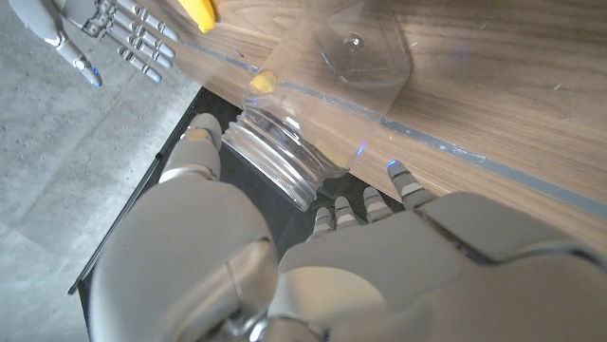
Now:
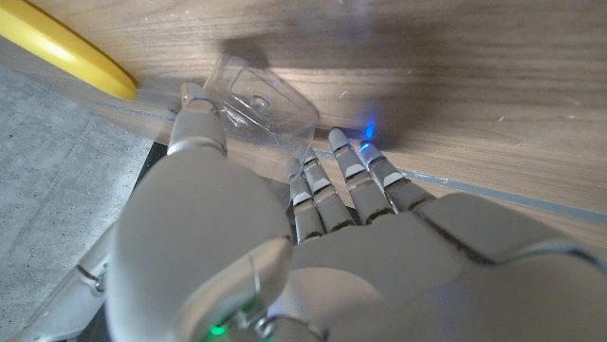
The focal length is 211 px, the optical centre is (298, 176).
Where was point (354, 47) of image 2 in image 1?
out of view
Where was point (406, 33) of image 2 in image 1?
out of view
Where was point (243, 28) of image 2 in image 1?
out of view
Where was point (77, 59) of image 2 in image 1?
out of view
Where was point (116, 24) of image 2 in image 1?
out of view
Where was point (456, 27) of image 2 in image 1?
out of view
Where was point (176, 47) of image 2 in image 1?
out of view
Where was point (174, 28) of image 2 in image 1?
out of view
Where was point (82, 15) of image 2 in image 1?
out of view
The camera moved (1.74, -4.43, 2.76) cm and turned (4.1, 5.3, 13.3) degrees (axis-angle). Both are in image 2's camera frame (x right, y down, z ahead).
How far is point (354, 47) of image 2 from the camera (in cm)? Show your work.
Match in image 1: out of view, so can't triangulate
Depth by eye ~ 10.1 cm
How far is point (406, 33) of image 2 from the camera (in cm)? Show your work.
Match in image 1: out of view, so can't triangulate
Depth by eye ~ 8.7 cm
